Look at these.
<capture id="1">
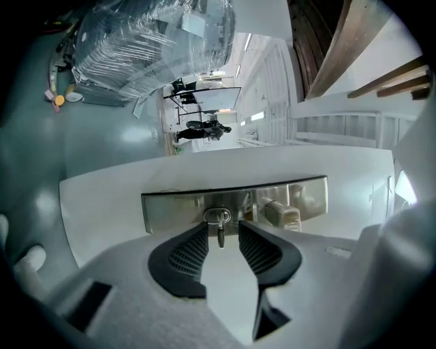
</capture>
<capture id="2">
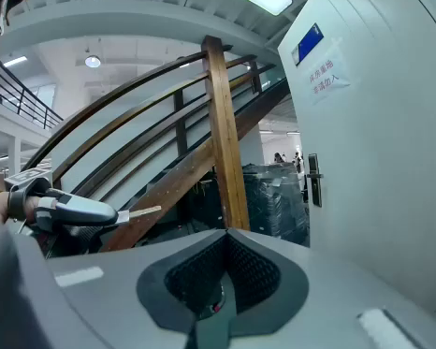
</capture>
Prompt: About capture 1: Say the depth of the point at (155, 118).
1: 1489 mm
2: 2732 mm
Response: 1: 1489 mm

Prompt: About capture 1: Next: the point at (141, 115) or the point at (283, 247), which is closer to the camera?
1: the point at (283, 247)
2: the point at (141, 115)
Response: 1: the point at (283, 247)

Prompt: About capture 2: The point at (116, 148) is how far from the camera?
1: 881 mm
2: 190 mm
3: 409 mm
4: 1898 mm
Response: 4: 1898 mm

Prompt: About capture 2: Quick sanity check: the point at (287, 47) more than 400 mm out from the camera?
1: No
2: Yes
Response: 2: Yes

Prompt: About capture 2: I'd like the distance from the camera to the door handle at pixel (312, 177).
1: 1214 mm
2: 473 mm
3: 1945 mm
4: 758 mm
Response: 4: 758 mm

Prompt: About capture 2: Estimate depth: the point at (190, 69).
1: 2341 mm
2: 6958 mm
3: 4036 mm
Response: 1: 2341 mm

